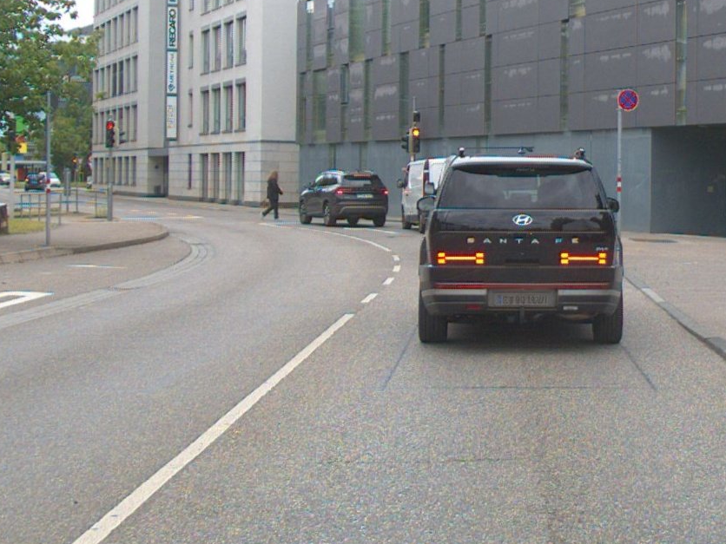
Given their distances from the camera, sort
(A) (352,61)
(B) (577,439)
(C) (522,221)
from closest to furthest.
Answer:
(B) (577,439) < (C) (522,221) < (A) (352,61)

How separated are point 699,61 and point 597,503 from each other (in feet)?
97.5

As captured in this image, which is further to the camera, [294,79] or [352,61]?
[294,79]

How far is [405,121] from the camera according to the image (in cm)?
5465

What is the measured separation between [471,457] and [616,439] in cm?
100

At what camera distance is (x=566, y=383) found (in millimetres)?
10369

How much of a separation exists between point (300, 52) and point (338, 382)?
210 feet

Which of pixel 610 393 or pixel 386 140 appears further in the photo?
pixel 386 140

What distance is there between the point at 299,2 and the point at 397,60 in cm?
1961

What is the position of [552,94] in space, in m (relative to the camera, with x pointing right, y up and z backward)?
(5.78, 5.18, -42.46)

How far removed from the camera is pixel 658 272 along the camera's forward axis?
21.7 m

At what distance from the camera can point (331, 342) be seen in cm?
1334

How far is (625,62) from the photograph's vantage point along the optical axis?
38304mm

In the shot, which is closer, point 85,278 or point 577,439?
point 577,439

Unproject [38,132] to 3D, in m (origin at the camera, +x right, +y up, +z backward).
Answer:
(-6.82, 2.85, -30.77)

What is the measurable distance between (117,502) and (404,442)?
200 centimetres

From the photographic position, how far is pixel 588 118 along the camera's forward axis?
40.4 metres

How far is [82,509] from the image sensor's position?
22.0 ft

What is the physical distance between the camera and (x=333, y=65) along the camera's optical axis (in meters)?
62.9

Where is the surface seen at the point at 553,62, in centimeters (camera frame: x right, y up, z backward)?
(579, 610, -4223)

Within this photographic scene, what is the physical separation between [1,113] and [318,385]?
20.1m

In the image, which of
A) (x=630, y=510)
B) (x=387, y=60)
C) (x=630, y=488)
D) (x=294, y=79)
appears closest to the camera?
(x=630, y=510)

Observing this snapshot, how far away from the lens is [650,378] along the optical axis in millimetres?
10665
